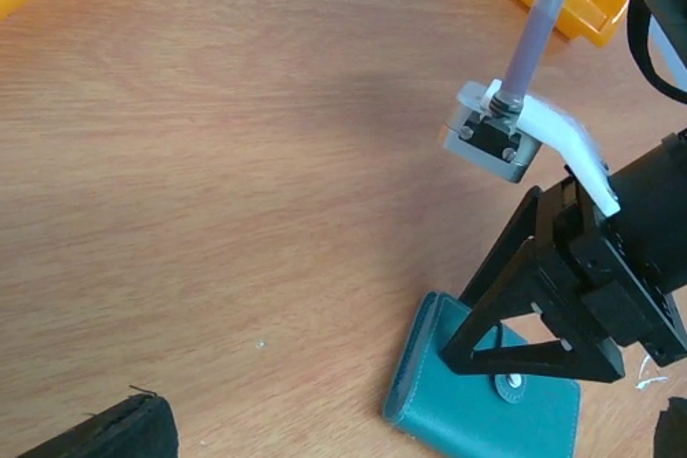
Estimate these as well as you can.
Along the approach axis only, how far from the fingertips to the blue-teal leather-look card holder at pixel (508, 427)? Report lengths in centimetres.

Along the gripper's pointing direction, the blue-teal leather-look card holder at pixel (508, 427) lies ahead of the fingertips by 12.6 cm.

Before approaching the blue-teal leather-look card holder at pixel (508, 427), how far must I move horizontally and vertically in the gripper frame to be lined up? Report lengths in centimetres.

The in-plane displacement from the gripper axis to the blue-teal leather-look card holder at pixel (508, 427) amounts to 4.5 cm right and 12.7 cm down.

